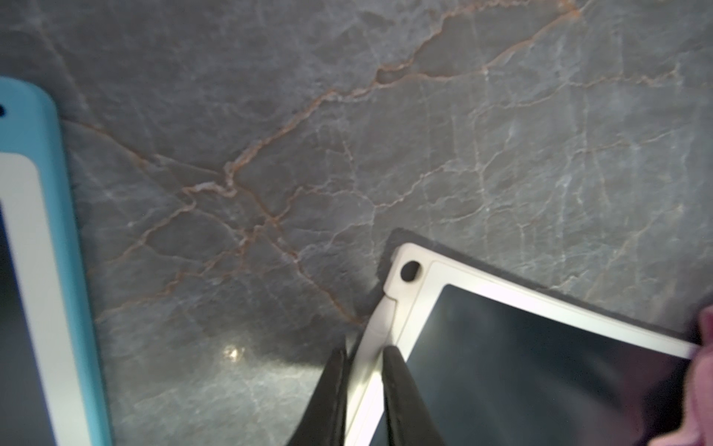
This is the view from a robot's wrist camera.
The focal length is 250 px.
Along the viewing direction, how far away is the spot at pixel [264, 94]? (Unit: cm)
7.1 cm
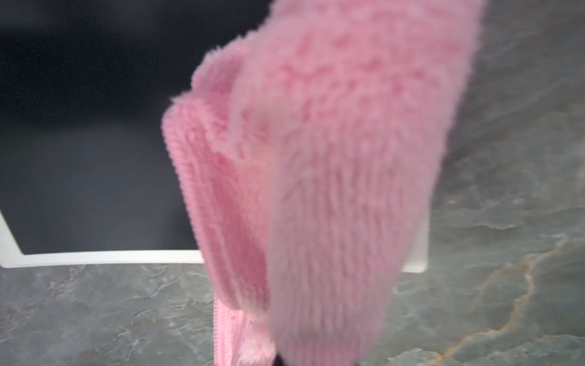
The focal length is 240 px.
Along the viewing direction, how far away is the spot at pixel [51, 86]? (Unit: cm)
11.9 cm
